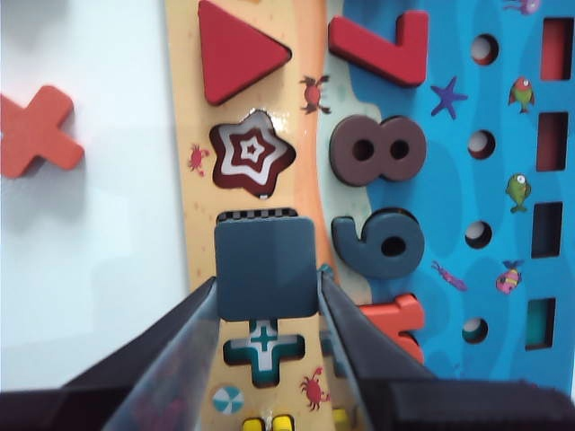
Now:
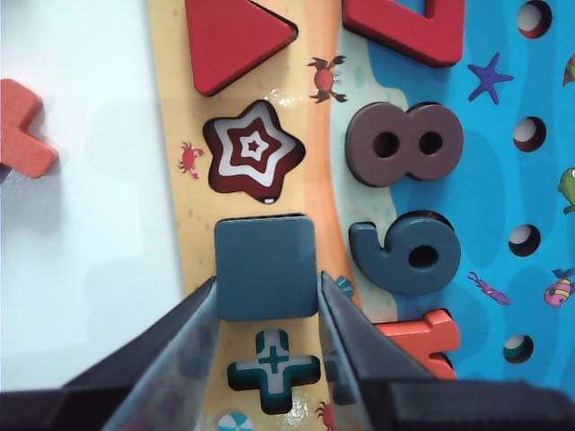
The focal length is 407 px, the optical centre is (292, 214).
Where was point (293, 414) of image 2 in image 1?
[279, 387]
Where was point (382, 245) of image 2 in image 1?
[359, 236]
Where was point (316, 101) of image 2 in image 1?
[306, 112]
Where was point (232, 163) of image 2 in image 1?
[233, 164]
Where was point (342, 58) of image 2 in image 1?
[328, 77]
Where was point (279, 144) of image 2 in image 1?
[274, 148]
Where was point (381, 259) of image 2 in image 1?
[358, 249]
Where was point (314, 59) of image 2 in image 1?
[304, 77]
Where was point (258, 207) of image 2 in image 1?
[254, 202]
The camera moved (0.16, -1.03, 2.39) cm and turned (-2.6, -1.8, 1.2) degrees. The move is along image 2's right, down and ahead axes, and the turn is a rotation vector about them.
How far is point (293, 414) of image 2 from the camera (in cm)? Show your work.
Same point in image 1: (279, 387)
Lens distortion: small
Without the rotation = (279, 387) rotated by (2.6, 1.8, -1.2) degrees = (295, 366)
Disparity in y = 366 - 414 = -48 px
Pixels from centre = 366 - 214 = 152 px
Depth = (focal length · move down - pixels from centre · move ahead) / disparity = (407 · (-1.03) - 152 · 2.39) / (-48) = (-419.21 - 363.28) / (-48) = -782.49 / (-48) = 16.3 cm
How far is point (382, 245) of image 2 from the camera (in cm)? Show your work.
Same point in image 1: (359, 236)
Lens distortion: small
Without the rotation = (359, 236) rotated by (2.6, 1.8, -1.2) degrees = (372, 216)
Disparity in y = 216 - 245 = -29 px
Pixels from centre = 216 - 214 = 2 px
Depth = (focal length · move down - pixels from centre · move ahead) / disparity = (407 · (-1.03) - 2 · 2.39) / (-29) = (-419.21 - 4.78) / (-29) = -423.99 / (-29) = 14.6 cm
